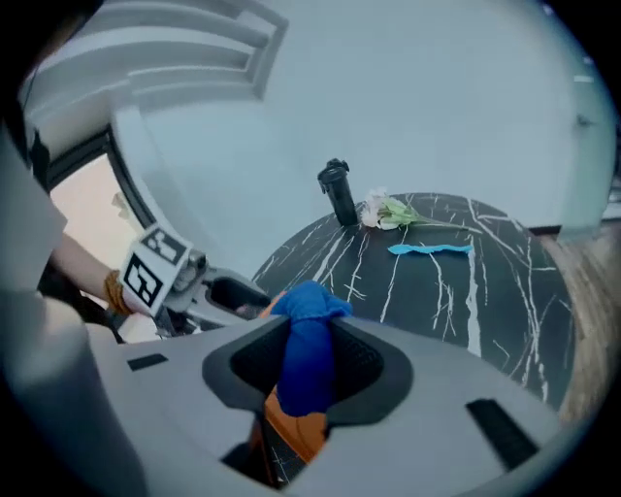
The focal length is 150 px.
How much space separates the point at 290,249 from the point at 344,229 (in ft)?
0.671

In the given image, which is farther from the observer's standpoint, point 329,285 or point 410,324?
point 329,285

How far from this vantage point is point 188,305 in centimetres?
13.1

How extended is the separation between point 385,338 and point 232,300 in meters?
0.235

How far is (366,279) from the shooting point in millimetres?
288

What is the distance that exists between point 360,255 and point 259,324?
30.9cm

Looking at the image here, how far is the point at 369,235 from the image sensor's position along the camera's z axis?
403 millimetres

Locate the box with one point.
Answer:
[301, 434]

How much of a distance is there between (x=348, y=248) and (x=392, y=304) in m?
0.197

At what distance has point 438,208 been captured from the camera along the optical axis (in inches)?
14.11

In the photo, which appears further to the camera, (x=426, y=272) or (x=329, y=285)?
(x=329, y=285)

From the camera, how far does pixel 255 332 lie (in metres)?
0.076

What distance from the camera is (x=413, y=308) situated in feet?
0.648

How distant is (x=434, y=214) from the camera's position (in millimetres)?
348

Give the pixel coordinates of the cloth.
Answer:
(308, 340)

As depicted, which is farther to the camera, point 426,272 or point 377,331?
point 426,272

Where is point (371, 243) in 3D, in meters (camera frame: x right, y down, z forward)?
(0.160, -0.007, 0.373)

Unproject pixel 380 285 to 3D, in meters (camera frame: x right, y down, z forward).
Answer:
(0.134, 0.077, 0.261)

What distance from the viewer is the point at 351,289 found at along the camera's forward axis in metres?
0.282
